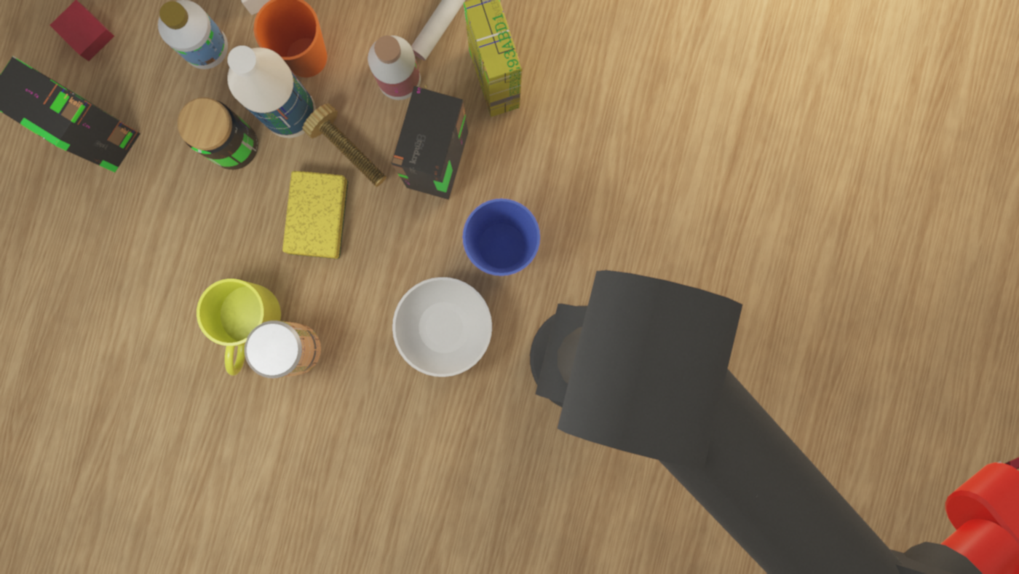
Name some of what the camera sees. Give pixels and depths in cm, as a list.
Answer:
- box (493, 55): 105.6 cm
- block (81, 30): 120.6 cm

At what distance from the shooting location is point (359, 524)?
1195 millimetres

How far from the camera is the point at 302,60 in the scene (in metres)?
1.135

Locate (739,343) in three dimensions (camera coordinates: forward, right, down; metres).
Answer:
(1.212, 0.294, 0.072)

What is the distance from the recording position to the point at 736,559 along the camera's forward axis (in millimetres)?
1195

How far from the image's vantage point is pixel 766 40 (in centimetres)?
123.7

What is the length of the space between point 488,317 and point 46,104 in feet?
1.832

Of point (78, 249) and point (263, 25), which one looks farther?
point (78, 249)

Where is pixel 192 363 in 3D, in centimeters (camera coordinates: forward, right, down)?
(120.7, -40.4, 9.8)

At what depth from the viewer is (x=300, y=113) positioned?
45.83 inches

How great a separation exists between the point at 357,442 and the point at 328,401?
63 millimetres

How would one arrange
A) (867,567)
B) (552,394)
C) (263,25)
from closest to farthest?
(867,567) < (552,394) < (263,25)

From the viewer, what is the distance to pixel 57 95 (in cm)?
106.2

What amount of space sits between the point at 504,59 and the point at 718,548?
0.657 metres

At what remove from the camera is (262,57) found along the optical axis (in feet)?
3.419

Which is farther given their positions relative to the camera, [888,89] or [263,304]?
[888,89]

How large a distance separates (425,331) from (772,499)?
649 mm

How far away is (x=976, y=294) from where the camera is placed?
47.93 inches
